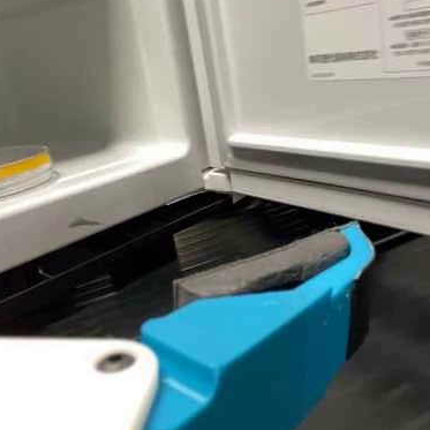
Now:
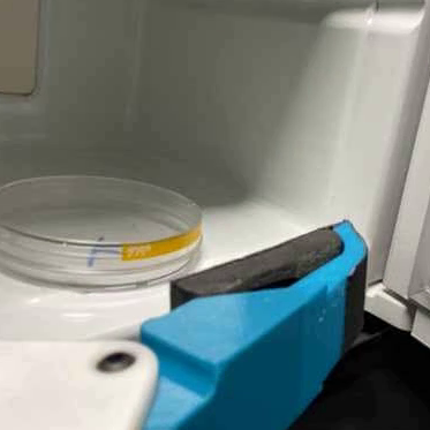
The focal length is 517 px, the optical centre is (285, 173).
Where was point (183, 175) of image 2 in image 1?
[61, 146]
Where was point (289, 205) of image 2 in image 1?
[136, 136]
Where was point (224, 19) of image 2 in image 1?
[48, 15]
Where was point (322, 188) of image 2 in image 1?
[148, 114]
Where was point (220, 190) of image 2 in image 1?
[89, 146]
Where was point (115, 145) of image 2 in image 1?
[6, 144]
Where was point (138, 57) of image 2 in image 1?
[1, 67]
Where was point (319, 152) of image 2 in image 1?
[138, 89]
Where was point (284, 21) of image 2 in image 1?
[84, 2]
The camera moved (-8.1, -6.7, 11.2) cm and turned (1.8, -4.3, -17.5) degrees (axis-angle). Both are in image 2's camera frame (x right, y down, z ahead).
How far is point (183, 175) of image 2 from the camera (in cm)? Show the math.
In image 1: (61, 146)
Lens distortion: small
Without the rotation = (61, 146) rotated by (-1.8, 4.3, 17.5) degrees = (121, 104)
Shift in y = 104 − 175 = -71 px
Pixels from centre = 104 − 173 = -69 px
Depth = (focal length × move down − pixels from centre × move ahead) / shift = (517 × (-6.7) − (-69) × 11.2) / (-71) = (-3463.9 − (-772.8)) / (-71) = -2691.1 / (-71) = 37.9 cm
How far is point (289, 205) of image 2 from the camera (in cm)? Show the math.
In image 1: (136, 136)
Lens distortion: small
Without the rotation = (136, 136) rotated by (-1.8, 4.3, 17.5) degrees = (192, 116)
Shift in x = 192 − 289 = -97 px
Pixels from centre = 192 − 285 = -93 px
Depth = (focal length × move right − pixels from centre × move ahead) / shift = (517 × (-8.1) − (-93) × 11.2) / (-97) = (-4187.7 − (-1041.6)) / (-97) = -3146.1 / (-97) = 32.4 cm
